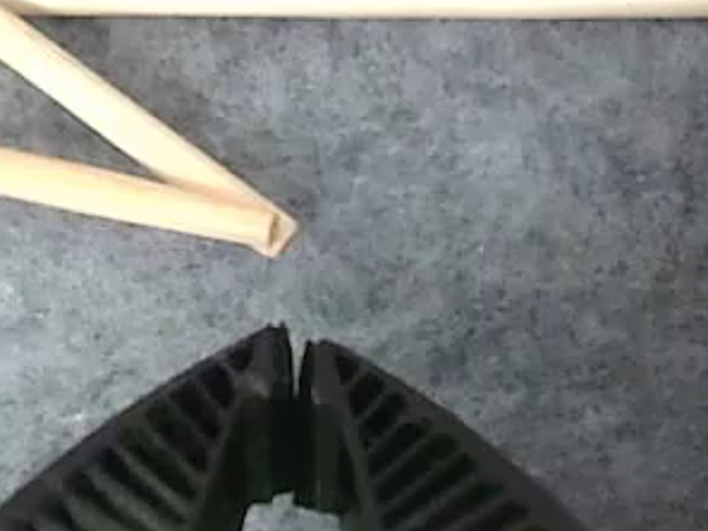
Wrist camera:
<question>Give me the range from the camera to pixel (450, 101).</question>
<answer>Around 136 mm.</answer>
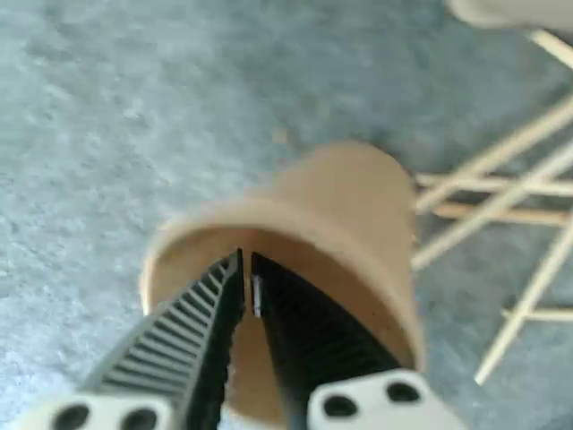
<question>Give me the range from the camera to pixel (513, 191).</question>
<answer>Around 175 mm.</answer>
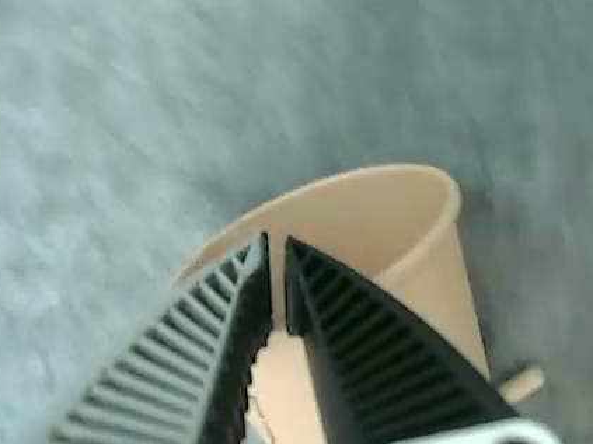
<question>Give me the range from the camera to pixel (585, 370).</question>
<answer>Around 193 mm.</answer>
